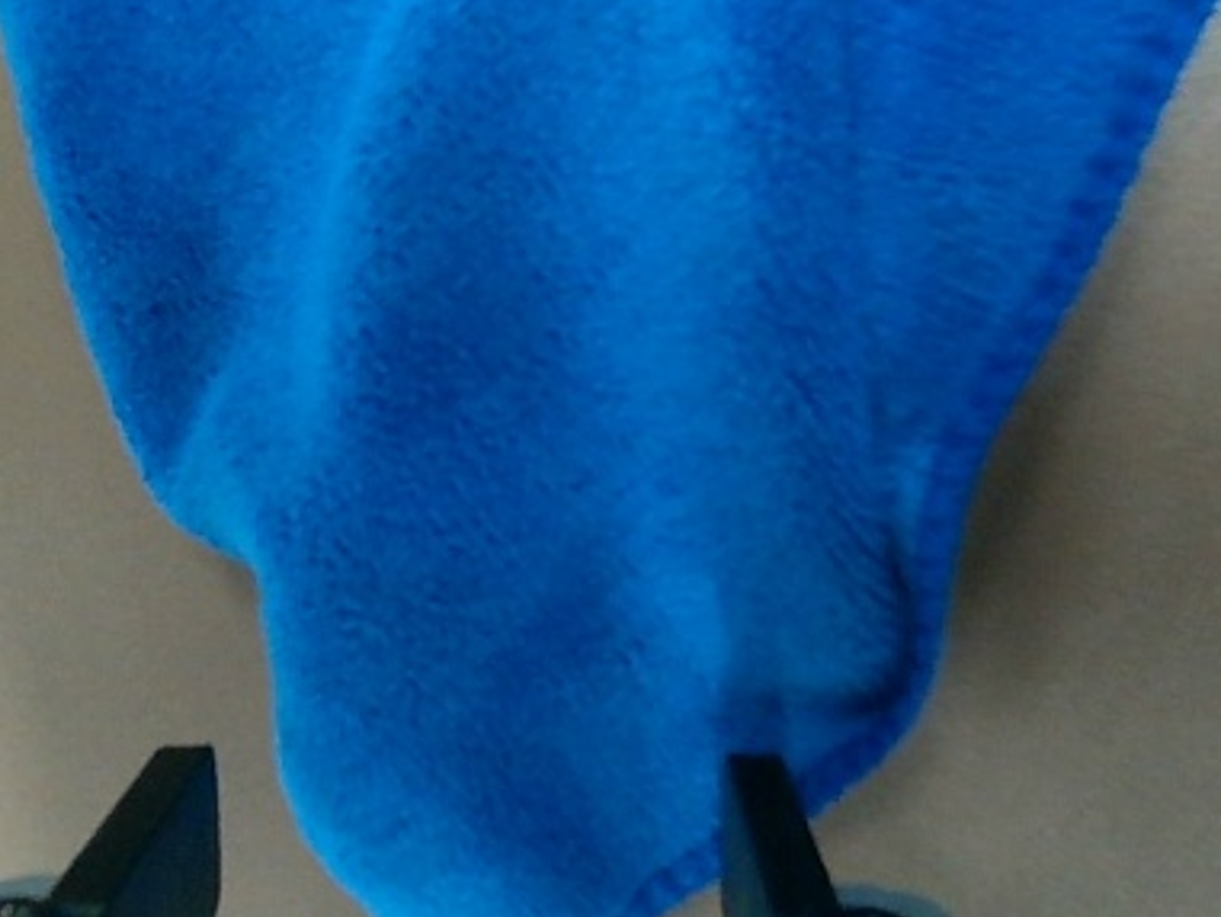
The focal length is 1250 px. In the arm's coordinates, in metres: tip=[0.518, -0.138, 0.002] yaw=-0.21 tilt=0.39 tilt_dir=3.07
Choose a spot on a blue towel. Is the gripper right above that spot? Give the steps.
Blue towel: at (597, 30)
Where the gripper would land: (477, 809)
Gap right in the picture ~ 0.018 m
Gap up in the picture ~ 0.099 m
Picture right, in the arm's axes = (cos(yaw), sin(yaw)) = (cos(-0.21), sin(-0.21)) = (0.978, -0.208)
Picture up, in the arm's axes = (-sin(yaw), cos(yaw)) = (0.208, 0.978)
Move = gap right * picture right + gap up * picture up = 0.018 * (0.978, -0.208) + 0.099 * (0.208, 0.978) = (0.038, 0.093) m
Goal = tip + move = (0.518, -0.138) + (0.038, 0.093) = (0.556, -0.045) m
Length of the move = sqrt(0.038**2 + 0.093**2) = 0.100 m
Lined up (within 0.02 m)? 0.100 >= 0.02, so no
